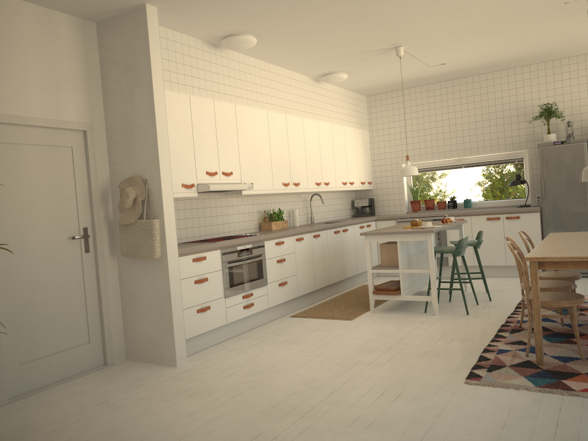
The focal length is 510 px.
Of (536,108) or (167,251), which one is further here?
(536,108)

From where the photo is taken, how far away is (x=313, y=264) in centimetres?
614

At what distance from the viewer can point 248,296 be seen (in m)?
4.99

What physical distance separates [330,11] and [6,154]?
2883 millimetres

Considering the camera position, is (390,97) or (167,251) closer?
(167,251)

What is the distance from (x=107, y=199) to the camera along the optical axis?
4.34 meters

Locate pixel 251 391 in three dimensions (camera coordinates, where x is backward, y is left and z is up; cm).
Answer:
(-341, 28, -117)

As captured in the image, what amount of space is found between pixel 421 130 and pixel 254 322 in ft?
14.4

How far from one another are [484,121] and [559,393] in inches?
206

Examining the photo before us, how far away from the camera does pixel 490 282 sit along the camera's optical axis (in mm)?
6652

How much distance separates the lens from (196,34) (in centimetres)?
481

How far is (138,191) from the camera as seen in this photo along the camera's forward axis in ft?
13.5

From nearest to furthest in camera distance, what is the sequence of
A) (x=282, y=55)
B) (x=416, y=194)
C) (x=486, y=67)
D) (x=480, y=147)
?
(x=282, y=55), (x=486, y=67), (x=480, y=147), (x=416, y=194)

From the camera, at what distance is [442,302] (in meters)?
5.70

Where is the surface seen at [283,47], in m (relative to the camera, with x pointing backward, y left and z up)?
(-5.42, 0.11, 1.80)

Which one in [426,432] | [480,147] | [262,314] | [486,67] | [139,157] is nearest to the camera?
[426,432]

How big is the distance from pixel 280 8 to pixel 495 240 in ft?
14.4

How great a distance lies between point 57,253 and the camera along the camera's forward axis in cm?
396

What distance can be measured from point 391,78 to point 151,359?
16.6ft

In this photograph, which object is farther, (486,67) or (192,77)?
(486,67)

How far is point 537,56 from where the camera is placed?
6663 mm

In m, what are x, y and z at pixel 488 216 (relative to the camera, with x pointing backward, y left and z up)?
(-6.97, -2.66, 0.00)

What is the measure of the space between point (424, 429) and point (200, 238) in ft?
10.6
